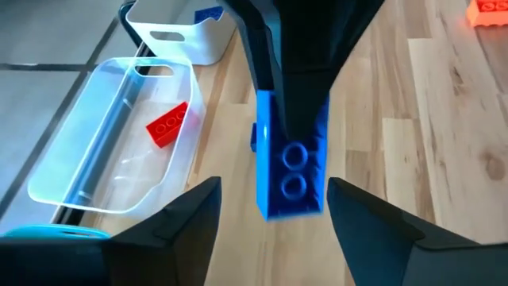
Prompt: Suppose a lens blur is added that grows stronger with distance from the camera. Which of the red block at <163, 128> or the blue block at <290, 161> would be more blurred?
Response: the red block

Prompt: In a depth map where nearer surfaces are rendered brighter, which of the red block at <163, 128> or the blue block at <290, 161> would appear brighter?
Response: the blue block

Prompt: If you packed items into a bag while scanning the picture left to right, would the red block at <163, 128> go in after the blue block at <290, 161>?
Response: no

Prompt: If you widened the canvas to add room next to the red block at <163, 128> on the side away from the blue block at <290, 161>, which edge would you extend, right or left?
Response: left

